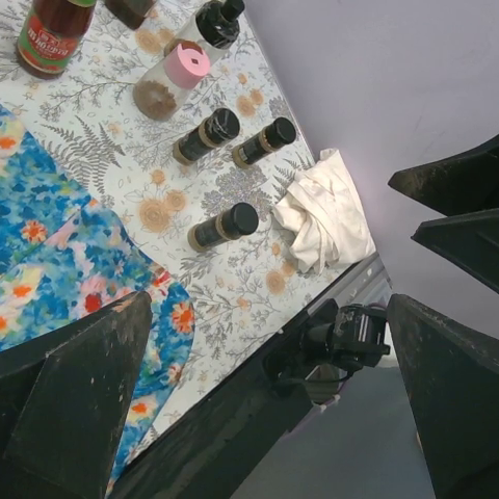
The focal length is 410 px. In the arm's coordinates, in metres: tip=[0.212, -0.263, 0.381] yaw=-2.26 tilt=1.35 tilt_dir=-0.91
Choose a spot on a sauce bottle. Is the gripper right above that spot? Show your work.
Sauce bottle: at (55, 26)
Going straight down, the gripper lands at: (16, 369)
Gap right in the picture: about -0.057 m (measured parallel to the ground, though from here the point appears right of the landing spot)
Gap up in the picture: about 0.318 m
Picture right, in the arm's axes = (cos(yaw), sin(yaw)) = (cos(-2.26), sin(-2.26)) = (-0.636, -0.772)
Picture up, in the arm's axes = (-sin(yaw), cos(yaw)) = (0.772, -0.636)
Move = gap right * picture right + gap up * picture up = -0.057 * (-0.636, -0.772) + 0.318 * (0.772, -0.636) = (0.282, -0.158) m
New position = tip + move = (0.212, -0.263) + (0.282, -0.158) = (0.494, -0.421) m
Length of the move = sqrt(0.282^2 + (-0.158)^2) = 0.323 m
Lined up (within 0.02 m)? 0.323 >= 0.02, so no
